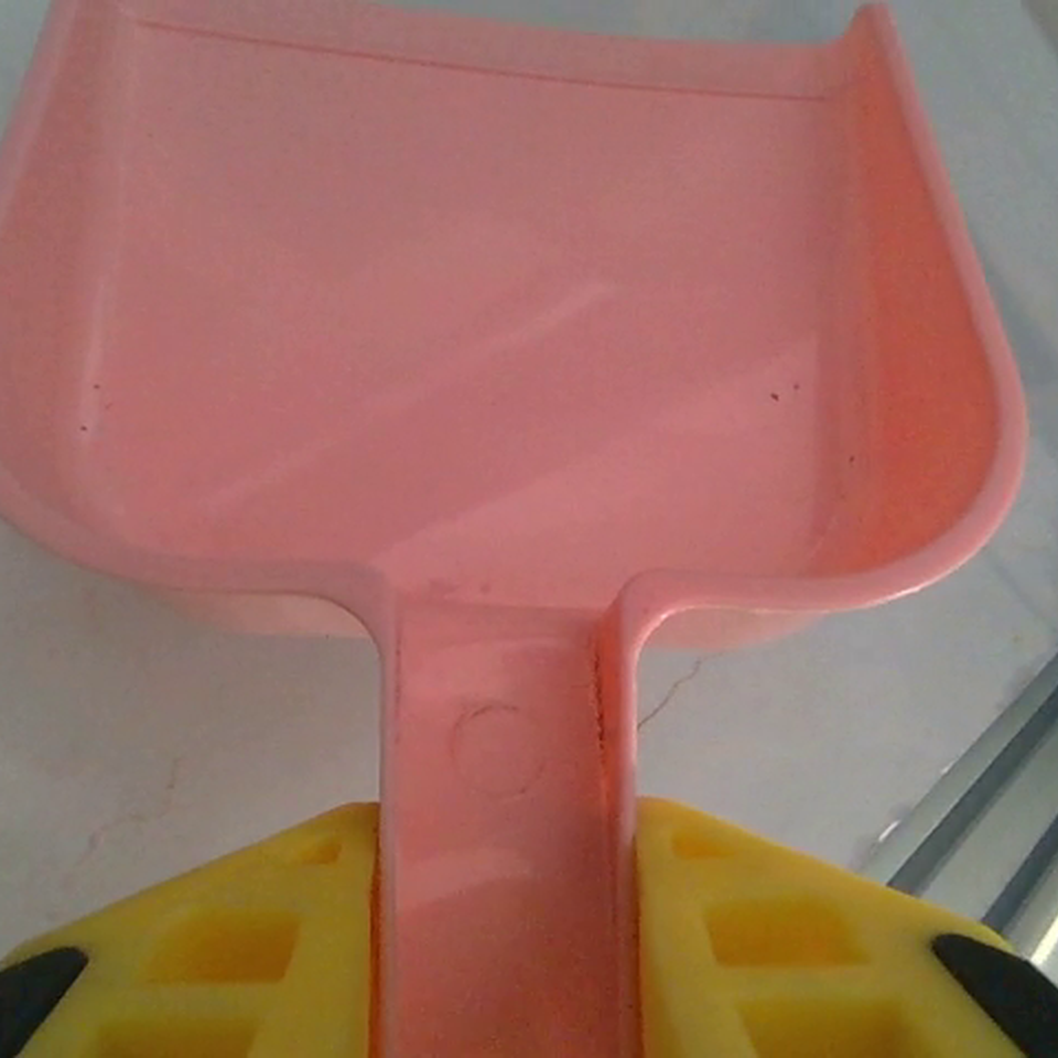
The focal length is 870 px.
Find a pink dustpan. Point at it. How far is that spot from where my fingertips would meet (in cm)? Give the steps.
Where the fingertips would meet: pixel (507, 850), depth ≈ 9.4 cm
Pink dustpan: pixel (514, 342), depth ≈ 14.4 cm
Forward = object depth - fingertip depth = 14.4 - 9.4 = 5.0 cm
Right of the fingertips ≈ 0.2 cm
Down from the fingertips ≈ -6.6 cm
Distance = sqrt(forward^2 + right^2 + down^2) = sqrt(5.0^2 + 0.2^2 + (-6.6)^2) = 8.3 cm
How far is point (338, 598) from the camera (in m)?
0.088
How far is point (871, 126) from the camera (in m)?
0.152
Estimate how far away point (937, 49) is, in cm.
45.8
